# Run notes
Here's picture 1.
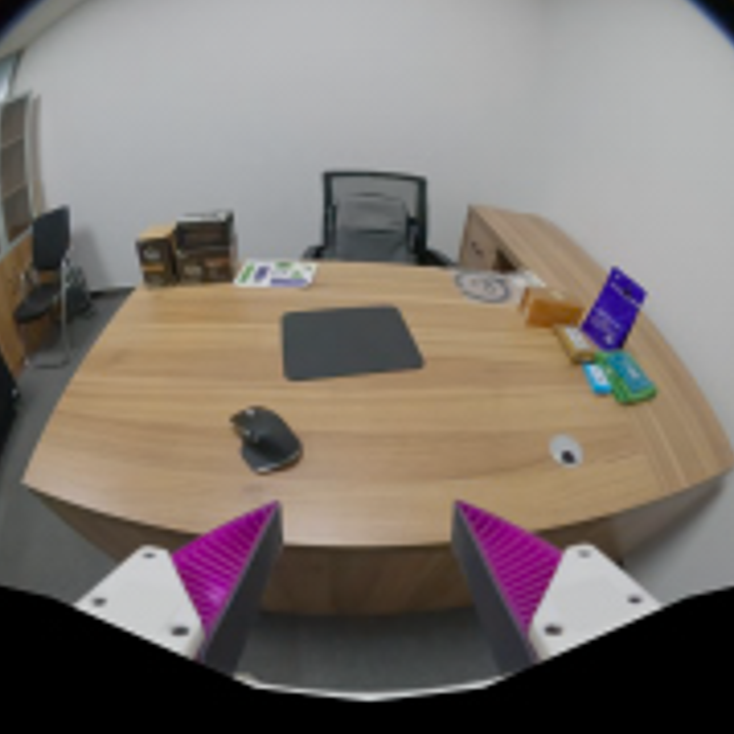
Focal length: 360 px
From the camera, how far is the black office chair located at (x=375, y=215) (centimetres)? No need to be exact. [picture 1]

about 125 cm

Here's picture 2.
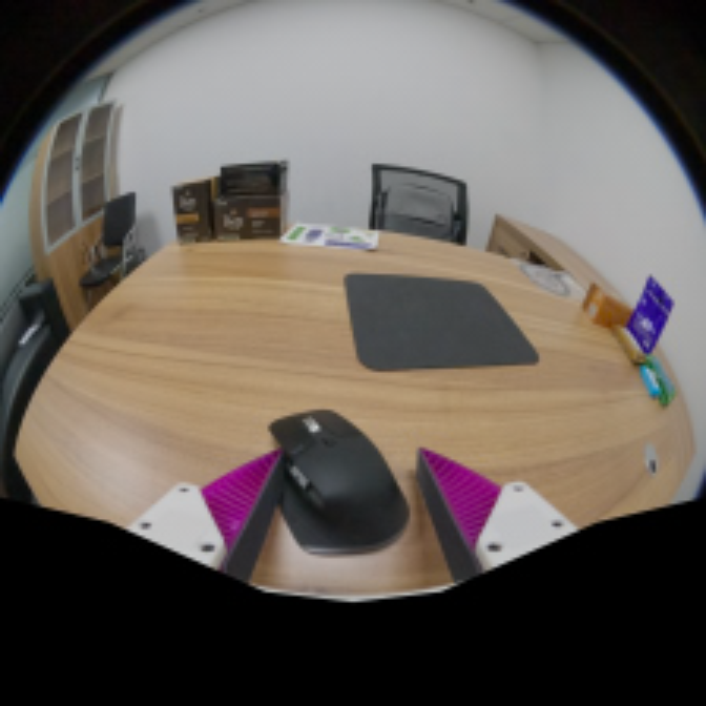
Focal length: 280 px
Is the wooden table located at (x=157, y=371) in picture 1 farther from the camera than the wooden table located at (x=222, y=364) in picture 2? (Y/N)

Y

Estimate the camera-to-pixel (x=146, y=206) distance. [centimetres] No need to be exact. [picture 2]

about 150 cm

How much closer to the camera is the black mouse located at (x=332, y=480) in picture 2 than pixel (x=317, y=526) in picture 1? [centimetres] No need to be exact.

28 cm

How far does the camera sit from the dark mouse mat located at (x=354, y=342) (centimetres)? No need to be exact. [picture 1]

about 69 cm

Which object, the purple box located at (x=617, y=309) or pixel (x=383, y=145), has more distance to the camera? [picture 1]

pixel (x=383, y=145)

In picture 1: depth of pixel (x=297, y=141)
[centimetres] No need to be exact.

about 163 cm

